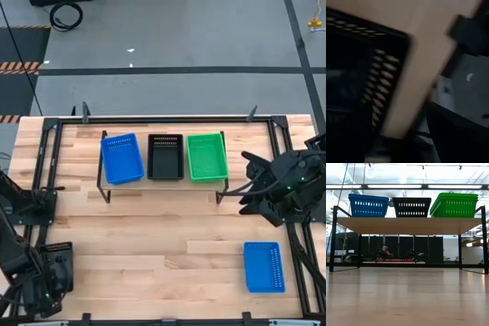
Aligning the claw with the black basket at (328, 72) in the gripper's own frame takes seven centimetres to the left and two centimetres up.
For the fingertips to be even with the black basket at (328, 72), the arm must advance three centimetres.
